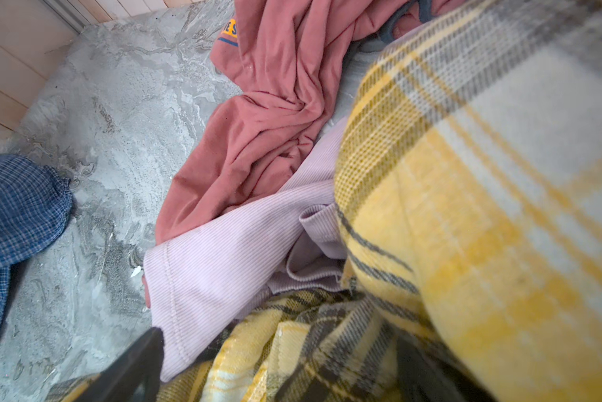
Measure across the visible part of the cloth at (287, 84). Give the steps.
Real size ≈ 11.1 cm
Edges: (221, 33), (330, 117)
Apparent size = √((330 − 221)² + (117 − 33)²) = 138 px
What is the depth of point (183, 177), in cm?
20.7
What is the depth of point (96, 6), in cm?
56.2
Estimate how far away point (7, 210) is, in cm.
28.9
